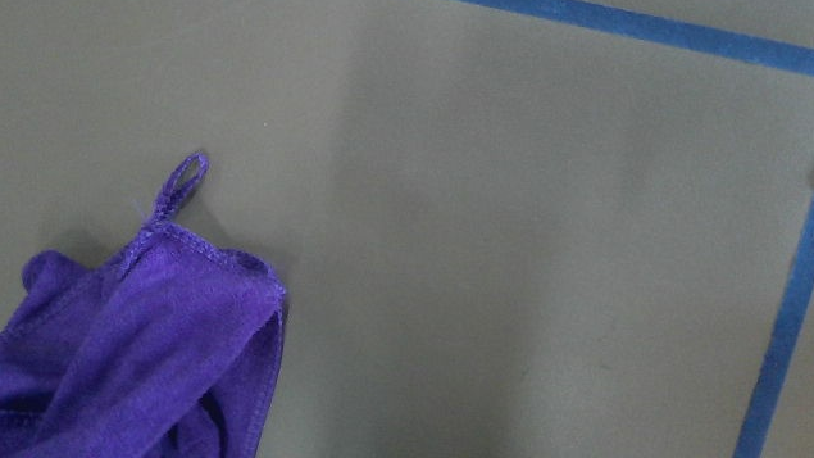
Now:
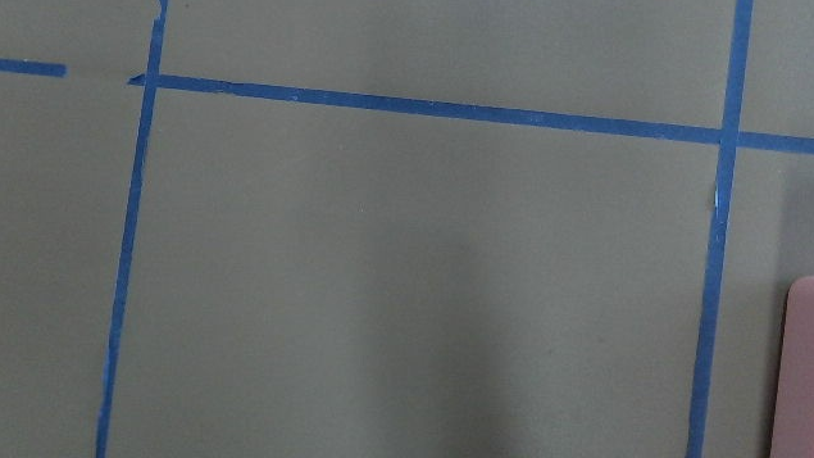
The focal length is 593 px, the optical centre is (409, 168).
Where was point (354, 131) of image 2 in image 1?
out of view
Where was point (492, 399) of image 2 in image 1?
[429, 429]
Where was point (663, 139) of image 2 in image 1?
[756, 64]
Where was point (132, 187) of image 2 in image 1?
out of view
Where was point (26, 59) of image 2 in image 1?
out of view
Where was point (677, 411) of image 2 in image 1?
out of view
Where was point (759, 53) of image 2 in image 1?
out of view
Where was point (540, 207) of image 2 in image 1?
[541, 151]
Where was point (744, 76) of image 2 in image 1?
out of view
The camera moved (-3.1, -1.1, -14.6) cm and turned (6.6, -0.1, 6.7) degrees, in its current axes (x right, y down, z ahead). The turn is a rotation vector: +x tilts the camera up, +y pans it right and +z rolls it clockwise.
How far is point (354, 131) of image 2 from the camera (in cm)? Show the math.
Match in image 1: out of view, so can't triangulate
Depth by eye ≈ 41.6 cm
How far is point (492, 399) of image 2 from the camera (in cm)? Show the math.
Match in image 1: (429, 429)
Lens distortion: small
Corrected for the turn = (429, 429) rotated by (-6.6, 0.1, -6.7) degrees = (468, 511)
Parallax in y = 511 − 399 = 112 px
Pixels from centre = 511 − 168 = 343 px
Depth = (focal length × move down − pixels from centre × move ahead) ÷ parallax = (593 × (-1.1) − 343 × (-14.6)) ÷ 112 = (-652.3 − (-5007.8)) ÷ 112 = 4355.5 ÷ 112 = 38.9 cm
